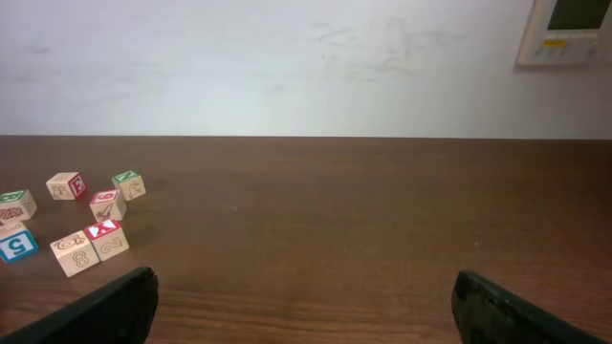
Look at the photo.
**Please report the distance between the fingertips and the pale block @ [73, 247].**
12.8 inches

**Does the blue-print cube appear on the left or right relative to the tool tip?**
left

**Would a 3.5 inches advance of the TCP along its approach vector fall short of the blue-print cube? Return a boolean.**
true

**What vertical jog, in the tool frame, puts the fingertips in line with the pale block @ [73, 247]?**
down 5.2 inches

